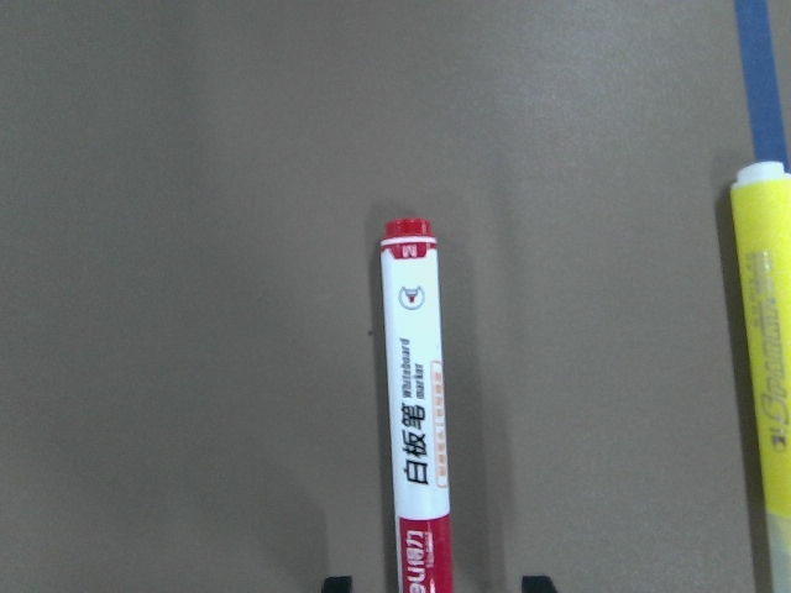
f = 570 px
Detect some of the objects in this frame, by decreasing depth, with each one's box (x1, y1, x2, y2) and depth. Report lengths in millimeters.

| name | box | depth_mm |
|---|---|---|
| yellow highlighter marker | [730, 162, 791, 593] | 156 |
| red white whiteboard marker | [381, 219, 454, 593] | 152 |

